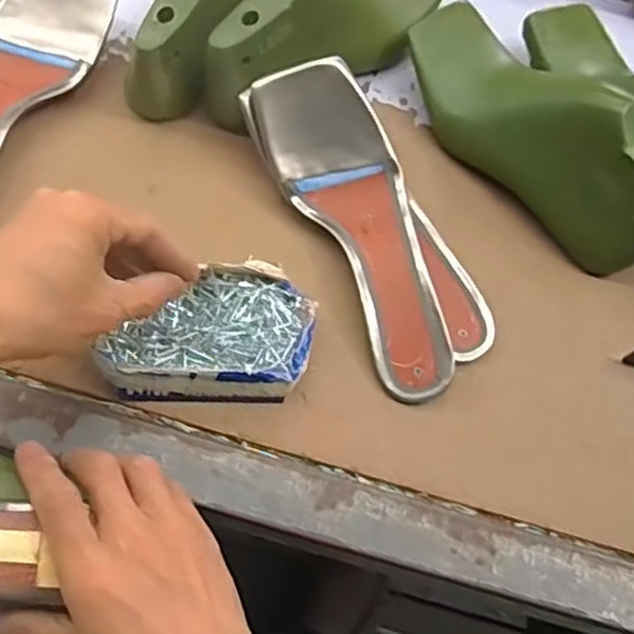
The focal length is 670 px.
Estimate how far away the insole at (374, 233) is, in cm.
43.9
